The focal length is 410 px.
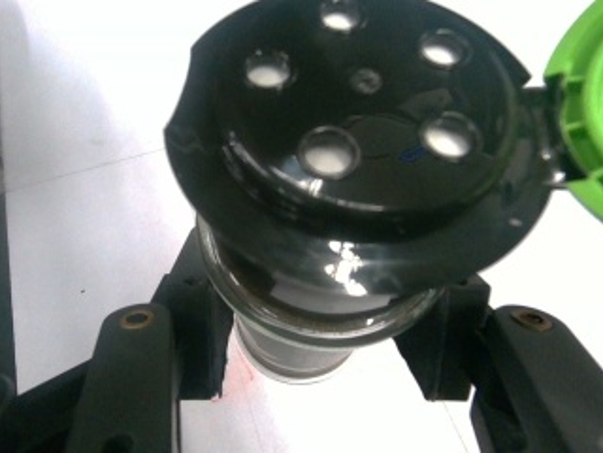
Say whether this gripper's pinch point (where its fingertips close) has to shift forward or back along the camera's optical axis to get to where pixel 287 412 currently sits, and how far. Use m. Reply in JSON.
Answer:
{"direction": "forward", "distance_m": 0.087}

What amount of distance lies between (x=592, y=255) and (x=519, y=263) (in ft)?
0.15

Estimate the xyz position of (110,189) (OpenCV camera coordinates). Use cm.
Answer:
(-11.8, -2.3, 24.5)

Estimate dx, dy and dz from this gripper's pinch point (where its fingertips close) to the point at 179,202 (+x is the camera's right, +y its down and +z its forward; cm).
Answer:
(-7.4, -2.1, 13.2)

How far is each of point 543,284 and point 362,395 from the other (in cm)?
12.2

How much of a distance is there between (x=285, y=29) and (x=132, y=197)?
0.693 ft

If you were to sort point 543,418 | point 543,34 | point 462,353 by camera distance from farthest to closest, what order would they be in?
point 543,34, point 462,353, point 543,418

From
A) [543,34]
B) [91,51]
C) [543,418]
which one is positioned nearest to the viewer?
[543,418]

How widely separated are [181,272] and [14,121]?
259 millimetres

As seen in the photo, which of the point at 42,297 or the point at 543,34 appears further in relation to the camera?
the point at 543,34

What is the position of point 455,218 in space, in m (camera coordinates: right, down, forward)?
(0.019, -0.001, 0.051)

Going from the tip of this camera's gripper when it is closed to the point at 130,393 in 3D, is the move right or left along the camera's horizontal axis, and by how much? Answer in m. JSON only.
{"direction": "left", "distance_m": 0.023}

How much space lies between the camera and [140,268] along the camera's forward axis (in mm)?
225

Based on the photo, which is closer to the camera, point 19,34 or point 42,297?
point 42,297

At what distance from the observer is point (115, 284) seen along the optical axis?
22.0 cm

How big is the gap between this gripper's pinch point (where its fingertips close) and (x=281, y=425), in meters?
0.12

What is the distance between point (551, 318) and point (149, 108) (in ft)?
0.88

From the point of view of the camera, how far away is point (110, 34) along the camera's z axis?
30.0 centimetres

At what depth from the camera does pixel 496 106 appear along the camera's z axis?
0.06 metres

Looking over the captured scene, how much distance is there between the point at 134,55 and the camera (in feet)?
0.96

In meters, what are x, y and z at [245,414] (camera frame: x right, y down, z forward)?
(-0.027, 0.091, 0.198)

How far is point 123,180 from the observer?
248mm

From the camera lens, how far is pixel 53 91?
0.896 ft

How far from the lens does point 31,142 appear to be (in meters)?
0.25

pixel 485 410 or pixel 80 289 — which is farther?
pixel 80 289

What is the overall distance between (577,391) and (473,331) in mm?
21

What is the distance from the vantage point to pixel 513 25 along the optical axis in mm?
332
